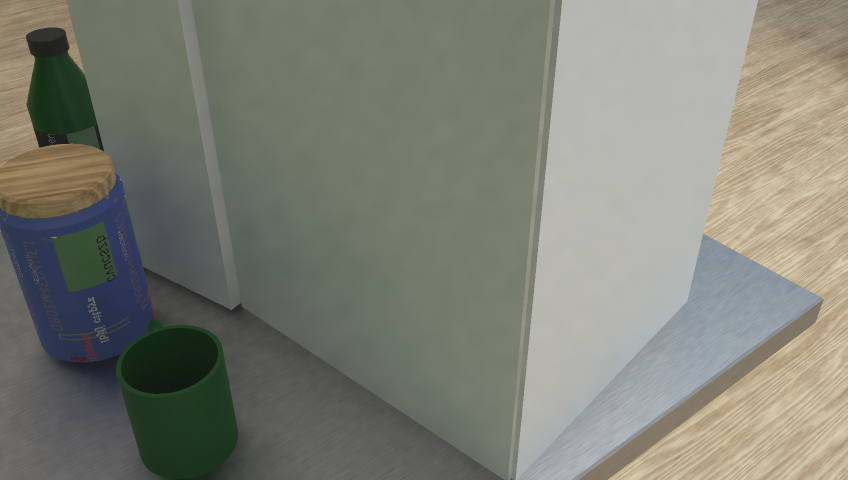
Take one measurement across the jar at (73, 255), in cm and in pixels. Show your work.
Actual span ≈ 16.1 cm
Edge pixels: (46, 146), (100, 360)
Span in the image = √((100 − 46)² + (360 − 146)²) = 221 px
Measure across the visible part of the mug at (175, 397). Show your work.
Actual span ≈ 6.3 cm
Edge pixels: (126, 407), (229, 387)
Span in the image = √((229 − 126)² + (407 − 387)²) = 105 px
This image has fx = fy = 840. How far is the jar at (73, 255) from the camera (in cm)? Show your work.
Depth = focal length × actual span ÷ span in the image = 840 × 16.1 ÷ 221 = 61.2 cm
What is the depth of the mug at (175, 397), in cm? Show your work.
Depth = focal length × actual span ÷ span in the image = 840 × 6.3 ÷ 105 = 50.4 cm
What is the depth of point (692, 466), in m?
1.344
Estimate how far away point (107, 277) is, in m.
0.598
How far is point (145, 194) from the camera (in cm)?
66.7
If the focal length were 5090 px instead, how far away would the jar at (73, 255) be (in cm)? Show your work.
Depth = focal length × actual span ÷ span in the image = 5090 × 16.1 ÷ 221 = 370.8 cm
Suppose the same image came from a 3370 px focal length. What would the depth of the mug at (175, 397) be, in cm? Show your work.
Depth = focal length × actual span ÷ span in the image = 3370 × 6.3 ÷ 105 = 202.2 cm
